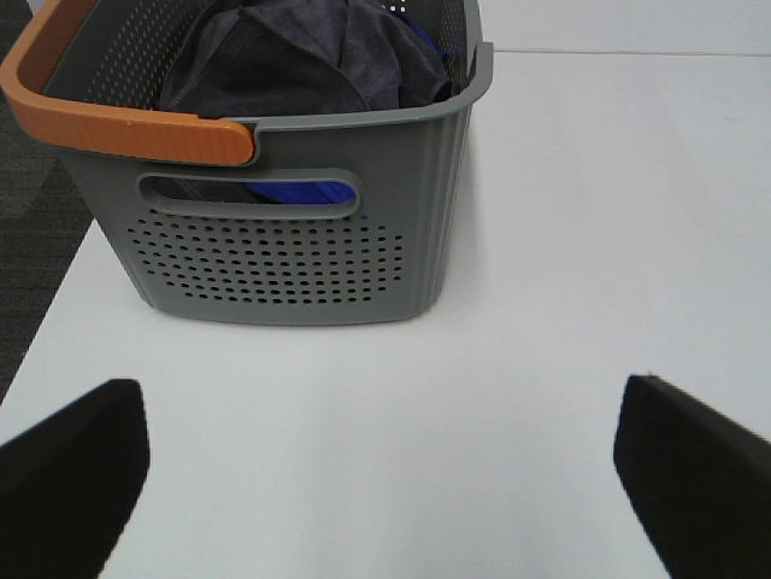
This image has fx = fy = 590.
[request] Which edge of the image, right or left, is the orange handle located at (121, 121) closer to than the gripper is?
A: right
B: left
[reply] B
[request] If the orange handle located at (121, 121) is the target, is a rightward correction in the camera view the wrong move?
A: yes
B: no
[reply] A
